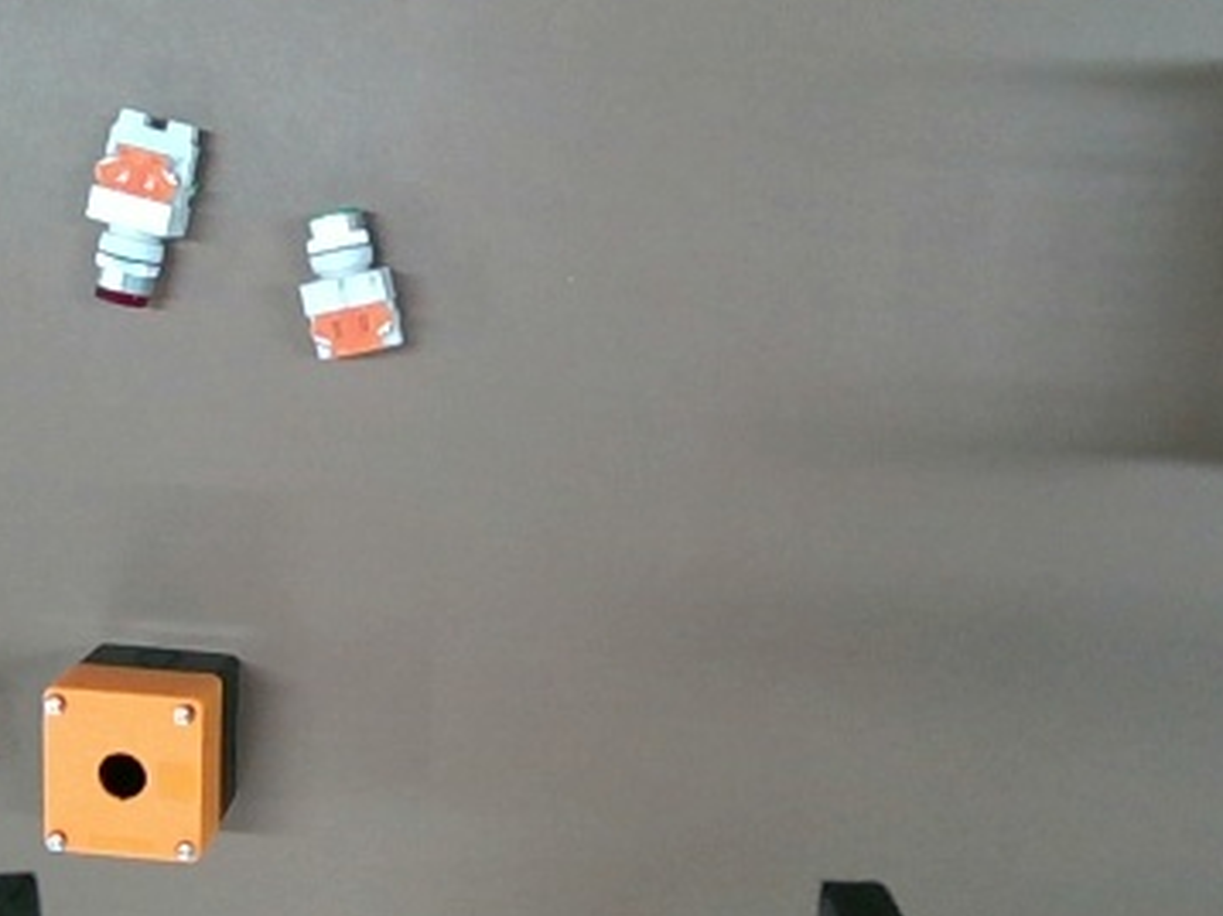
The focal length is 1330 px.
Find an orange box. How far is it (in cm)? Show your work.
Position in the image: (141, 716)
Opposite edges: (44, 749), (235, 756)
Apparent size = sqrt((235 - 44)^2 + (756 - 749)^2) = 191 px
True size ≈ 8.4 cm
Distance from the camera = focal length * true size / apparent size = 1330 * 8.4 / 191 = 58.5 cm
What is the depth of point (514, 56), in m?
0.579
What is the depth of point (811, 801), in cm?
62.7
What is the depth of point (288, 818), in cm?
64.4
